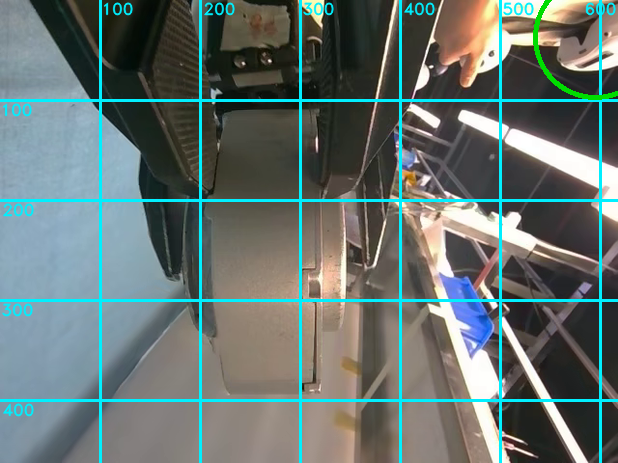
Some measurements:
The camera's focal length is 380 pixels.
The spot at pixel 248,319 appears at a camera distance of 9 centimetres.
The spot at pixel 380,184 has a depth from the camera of 11 centimetres.
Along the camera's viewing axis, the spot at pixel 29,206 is 25 centimetres out.
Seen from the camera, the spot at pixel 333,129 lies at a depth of 7 centimetres.
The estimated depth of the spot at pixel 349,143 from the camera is 7 centimetres.
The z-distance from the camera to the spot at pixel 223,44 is 11 centimetres.
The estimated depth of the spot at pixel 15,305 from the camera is 27 centimetres.
